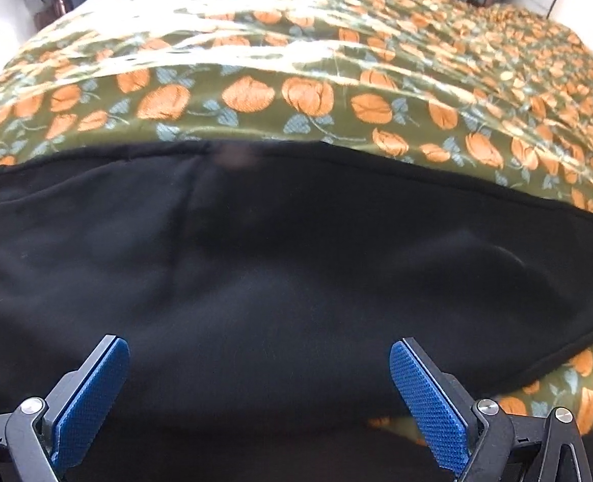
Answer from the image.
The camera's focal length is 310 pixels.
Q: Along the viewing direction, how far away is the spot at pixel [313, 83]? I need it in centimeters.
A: 26.6 centimetres
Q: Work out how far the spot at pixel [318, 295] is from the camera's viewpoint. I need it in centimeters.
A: 17.0 centimetres
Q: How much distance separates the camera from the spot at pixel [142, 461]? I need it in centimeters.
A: 10.0 centimetres
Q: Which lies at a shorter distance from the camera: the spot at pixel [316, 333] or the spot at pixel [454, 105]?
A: the spot at pixel [316, 333]
